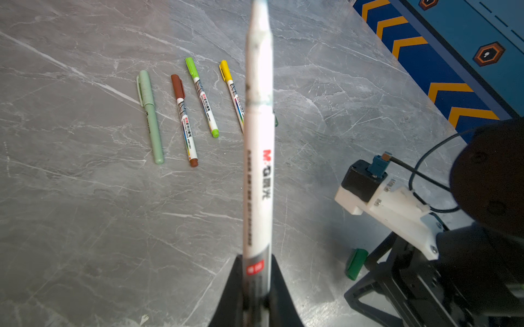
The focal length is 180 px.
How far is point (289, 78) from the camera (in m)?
0.359
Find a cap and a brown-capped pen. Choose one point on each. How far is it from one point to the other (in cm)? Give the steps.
Cap: pixel (355, 263), depth ~ 23.5 cm
Brown-capped pen: pixel (184, 121), depth ~ 24.9 cm
Difference across the image ~ 28.4 cm
Depth difference = 24.9 - 23.5 = 1.4 cm
Straight-line distance = sqrt(difference across the image**2 + depth difference**2) = sqrt(28.4**2 + 1.4**2) = 28.4 cm
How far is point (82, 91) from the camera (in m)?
0.236
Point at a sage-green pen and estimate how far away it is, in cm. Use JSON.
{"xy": [150, 118], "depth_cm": 24.0}
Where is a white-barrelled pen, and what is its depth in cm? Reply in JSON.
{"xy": [258, 169], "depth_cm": 5.8}
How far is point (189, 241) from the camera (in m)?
0.203
